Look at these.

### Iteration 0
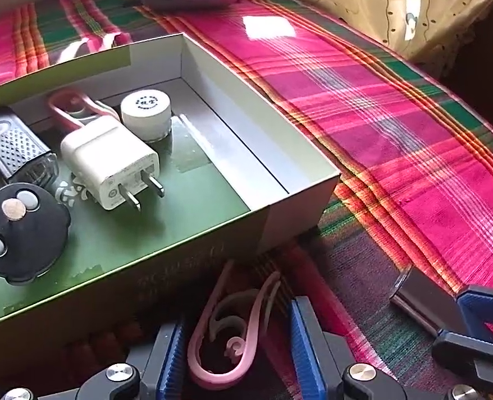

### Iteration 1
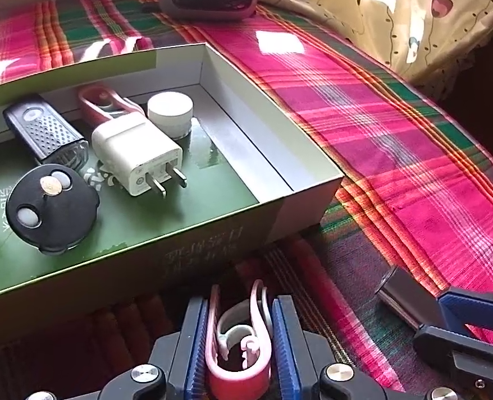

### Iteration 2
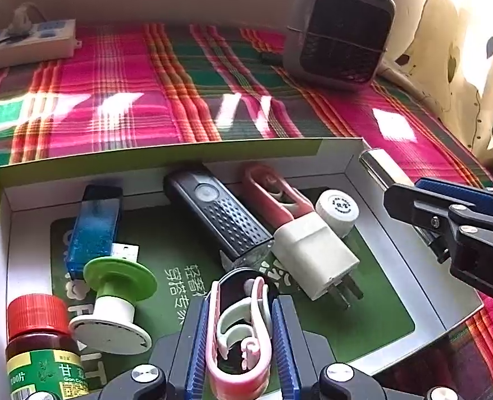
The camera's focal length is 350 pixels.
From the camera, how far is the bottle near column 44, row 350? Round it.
Depth: 0.10m.

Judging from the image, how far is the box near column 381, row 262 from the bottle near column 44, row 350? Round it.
roughly 0.19m

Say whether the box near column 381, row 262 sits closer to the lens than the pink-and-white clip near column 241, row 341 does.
Nope

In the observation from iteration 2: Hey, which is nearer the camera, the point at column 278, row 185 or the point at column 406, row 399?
It's the point at column 406, row 399.

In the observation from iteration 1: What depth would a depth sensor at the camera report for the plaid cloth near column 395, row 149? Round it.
Its depth is about 0.25m.

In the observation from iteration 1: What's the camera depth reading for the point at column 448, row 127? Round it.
Roughly 0.30m.

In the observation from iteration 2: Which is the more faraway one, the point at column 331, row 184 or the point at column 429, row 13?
The point at column 429, row 13 is further away.

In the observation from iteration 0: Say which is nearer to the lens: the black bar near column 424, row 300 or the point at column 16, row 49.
The black bar near column 424, row 300.

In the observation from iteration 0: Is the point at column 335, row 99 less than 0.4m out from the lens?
Yep

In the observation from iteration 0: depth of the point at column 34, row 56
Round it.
Approximately 0.25m.

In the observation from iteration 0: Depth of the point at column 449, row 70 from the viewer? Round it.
Maybe 0.77m.

